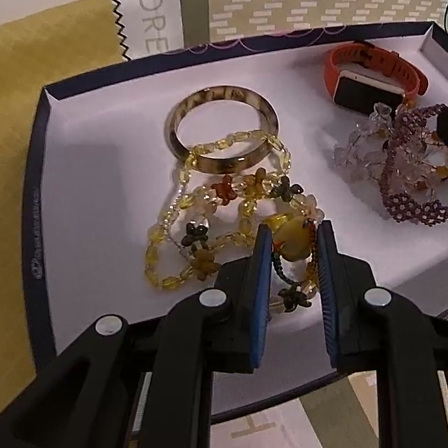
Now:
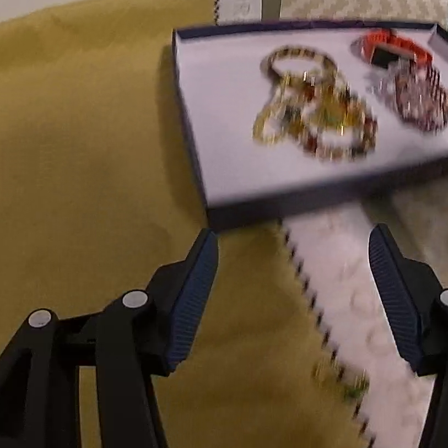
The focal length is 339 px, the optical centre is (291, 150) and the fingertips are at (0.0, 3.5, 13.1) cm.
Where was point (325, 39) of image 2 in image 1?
[268, 67]
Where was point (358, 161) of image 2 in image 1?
[295, 314]
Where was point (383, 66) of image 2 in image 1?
[352, 109]
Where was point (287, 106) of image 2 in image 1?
[188, 218]
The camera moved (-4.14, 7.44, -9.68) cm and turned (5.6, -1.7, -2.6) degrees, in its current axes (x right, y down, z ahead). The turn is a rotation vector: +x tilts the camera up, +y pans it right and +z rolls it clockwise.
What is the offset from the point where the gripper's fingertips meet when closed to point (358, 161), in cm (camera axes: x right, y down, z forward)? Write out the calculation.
In image 1: (295, 314)
Lens distortion: large, but it mostly cancels out here
With the camera's turn undone = (295, 314) rotated by (-5.6, 1.7, 2.6) degrees = (297, 357)
Shift in y = 357 - 161 = 196 px
Pixels from centre = 357 - 150 = 207 px
Depth = (focal length · move down - pixels from centre · move ahead) / shift = (339 · 7.44 - 207 · (-9.68)) / 196 = (2522.16 - (-2003.76)) / 196 = 4525.92 / 196 = 23.1 cm
Right of the camera = (x - centre x) · depth / focal length = (358 - 291) · 23.1 / 339 = 4.6 cm
Down from the camera = (y - centre y) · depth / focal length = (161 - 150) · 23.1 / 339 = 0.7 cm
From the fingertips = (right, down, depth) - fingertips = (4.6, 0.7, 23.1) - (0.0, 3.5, 13.1) = (4.6, -2.8, 10.0) cm
Between the fingers? no
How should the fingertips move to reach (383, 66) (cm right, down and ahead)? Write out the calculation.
In image 1: (352, 109)
Lens distortion: small
With the camera's turn undone = (352, 109) rotated by (-5.6, 1.7, 2.6) degrees = (363, 145)
Shift in y = 145 - 66 = 79 px
Pixels from centre = 145 - 150 = -5 px
Depth = (focal length · move down - pixels from centre · move ahead) / shift = (339 · 7.44 - (-5) · (-9.68)) / 79 = (2522.16 - 48.4) / 79 = 2473.76 / 79 = 31.3 cm
Right of the camera ≈ 8.9 cm
Down from the camera ≈ -8.1 cm
From the fingertips = (right, down, depth) - fingertips = (8.9, -8.1, 31.3) - (0.0, 3.5, 13.1) = (8.9, -11.6, 18.2) cm
Between the fingers? no
